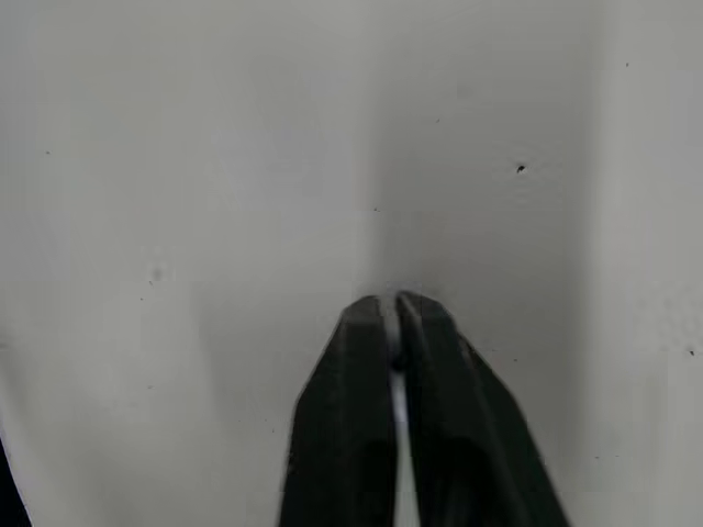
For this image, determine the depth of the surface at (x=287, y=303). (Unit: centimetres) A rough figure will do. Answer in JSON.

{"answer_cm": 11}

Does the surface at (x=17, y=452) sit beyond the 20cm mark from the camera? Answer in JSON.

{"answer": false}

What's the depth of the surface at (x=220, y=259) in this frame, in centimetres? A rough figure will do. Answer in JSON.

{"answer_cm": 11}

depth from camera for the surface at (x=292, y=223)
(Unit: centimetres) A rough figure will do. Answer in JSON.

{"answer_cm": 10}

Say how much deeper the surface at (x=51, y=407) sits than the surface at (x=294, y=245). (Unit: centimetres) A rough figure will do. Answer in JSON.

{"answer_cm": 2}

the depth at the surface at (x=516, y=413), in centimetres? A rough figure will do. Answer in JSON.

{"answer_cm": 7}

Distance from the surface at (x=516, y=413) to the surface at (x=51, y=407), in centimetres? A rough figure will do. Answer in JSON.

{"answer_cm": 13}

